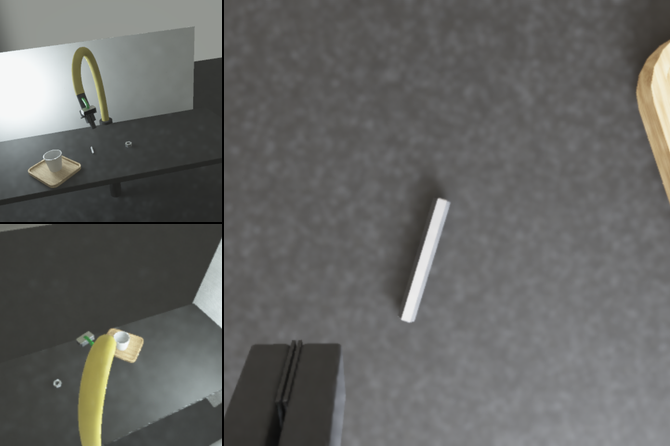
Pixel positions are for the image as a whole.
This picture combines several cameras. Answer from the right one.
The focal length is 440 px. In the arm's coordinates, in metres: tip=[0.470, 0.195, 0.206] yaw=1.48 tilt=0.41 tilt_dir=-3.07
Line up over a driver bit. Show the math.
Driver bit: at (423, 260)
Spot straight below the gripper: (359, 279)
Gap right in the image ≈ 0.035 m
Gap up in the image ≈ 0.012 m
Image right, in the arm's axes = (cos(yaw), sin(yaw)) = (cos(1.48), sin(1.48)) = (0.091, 0.996)
Image up, in the arm's axes = (-sin(yaw), cos(yaw)) = (-0.996, 0.091)
Move = gap right * image right + gap up * image up = 0.035 * (0.091, 0.996) + 0.012 * (-0.996, 0.091) = (-0.009, 0.036) m
Target = tip + move = (0.470, 0.195) + (-0.009, 0.036) = (0.461, 0.231) m
Distance to move = sqrt((-0.009)^2 + 0.036^2) = 0.037 m
Lined up before moving (within 0.02 m)? 0.037 >= 0.02, so no
